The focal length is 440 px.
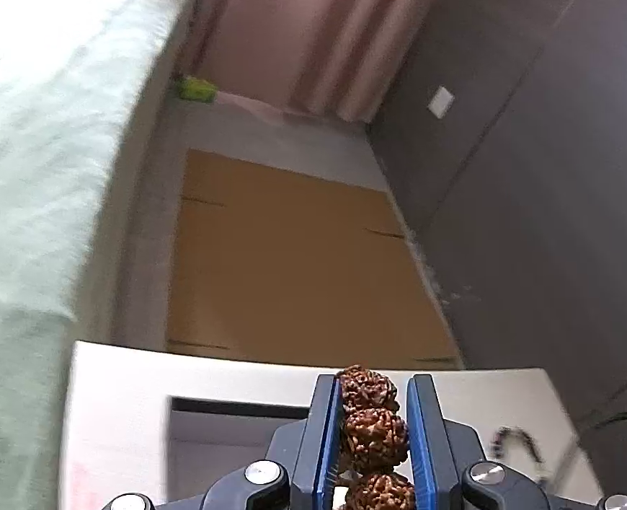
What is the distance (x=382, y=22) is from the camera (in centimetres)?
140.9

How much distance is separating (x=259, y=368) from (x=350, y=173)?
125.2cm

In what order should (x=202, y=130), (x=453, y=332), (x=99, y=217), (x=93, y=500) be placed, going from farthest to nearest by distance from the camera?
1. (x=202, y=130)
2. (x=453, y=332)
3. (x=99, y=217)
4. (x=93, y=500)

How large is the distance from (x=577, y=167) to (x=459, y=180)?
0.400m

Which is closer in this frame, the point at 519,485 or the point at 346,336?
the point at 519,485

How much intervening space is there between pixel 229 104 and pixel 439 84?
0.756 m

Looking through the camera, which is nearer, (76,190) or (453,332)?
(76,190)

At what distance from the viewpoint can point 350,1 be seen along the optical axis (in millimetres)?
1329

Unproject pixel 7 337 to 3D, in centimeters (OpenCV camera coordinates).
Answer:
(-21.4, 5.3, 25.1)

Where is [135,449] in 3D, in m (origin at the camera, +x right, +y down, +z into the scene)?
(-0.111, 0.115, 0.237)

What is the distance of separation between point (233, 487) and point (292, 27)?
1530mm

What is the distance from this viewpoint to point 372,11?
136.8 cm

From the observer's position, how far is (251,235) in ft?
3.604

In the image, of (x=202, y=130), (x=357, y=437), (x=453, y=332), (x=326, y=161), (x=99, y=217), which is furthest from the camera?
(x=326, y=161)

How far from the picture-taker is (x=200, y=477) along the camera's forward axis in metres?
0.239

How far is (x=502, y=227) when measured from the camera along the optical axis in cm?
98.0

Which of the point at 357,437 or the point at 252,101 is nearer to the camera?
the point at 357,437

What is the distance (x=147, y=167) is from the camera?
1139 millimetres

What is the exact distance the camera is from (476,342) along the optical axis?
1.002 meters

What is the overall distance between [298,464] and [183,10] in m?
1.127

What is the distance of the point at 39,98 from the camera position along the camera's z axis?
459mm

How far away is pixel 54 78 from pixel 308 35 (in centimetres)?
107.3

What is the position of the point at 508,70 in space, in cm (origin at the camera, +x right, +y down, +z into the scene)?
(50.0, -49.7, 102.4)
